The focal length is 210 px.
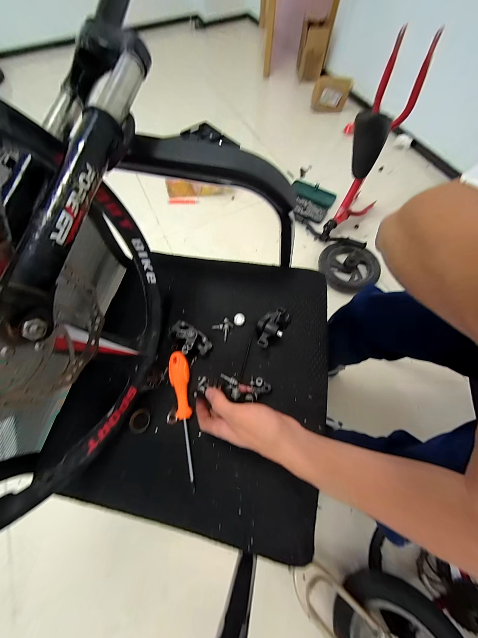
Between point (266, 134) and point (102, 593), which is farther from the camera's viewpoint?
point (266, 134)

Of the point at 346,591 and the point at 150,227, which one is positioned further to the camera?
the point at 150,227

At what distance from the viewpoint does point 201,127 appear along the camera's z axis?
4.323ft

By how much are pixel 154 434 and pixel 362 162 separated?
1.09m

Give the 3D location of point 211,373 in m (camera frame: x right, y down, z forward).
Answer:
(-0.050, 0.098, 0.382)

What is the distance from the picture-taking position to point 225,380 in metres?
0.37

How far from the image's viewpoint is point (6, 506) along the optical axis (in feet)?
0.74

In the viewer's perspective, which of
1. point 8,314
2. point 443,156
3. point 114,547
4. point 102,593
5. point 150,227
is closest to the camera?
point 8,314

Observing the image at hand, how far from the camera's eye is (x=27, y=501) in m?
0.24

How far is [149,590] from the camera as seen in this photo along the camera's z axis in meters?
0.60

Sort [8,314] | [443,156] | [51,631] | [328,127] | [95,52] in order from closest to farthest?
[8,314], [95,52], [51,631], [443,156], [328,127]

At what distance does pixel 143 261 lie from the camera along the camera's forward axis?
36.1cm

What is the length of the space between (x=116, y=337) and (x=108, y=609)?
2.477ft

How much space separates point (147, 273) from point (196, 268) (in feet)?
0.37

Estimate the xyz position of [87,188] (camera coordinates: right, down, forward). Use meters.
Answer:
(-0.146, -0.126, 0.205)

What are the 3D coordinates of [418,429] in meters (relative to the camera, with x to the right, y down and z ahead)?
(0.653, 0.400, 0.773)

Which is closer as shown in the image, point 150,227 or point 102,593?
point 102,593

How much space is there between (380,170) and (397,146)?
22.1cm

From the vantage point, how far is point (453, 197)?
0.18 meters

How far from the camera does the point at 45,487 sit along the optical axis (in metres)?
0.25

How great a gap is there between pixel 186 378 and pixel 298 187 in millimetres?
1202

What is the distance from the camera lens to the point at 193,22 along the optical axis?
163.4cm

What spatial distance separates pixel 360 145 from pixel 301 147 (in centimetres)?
88.5
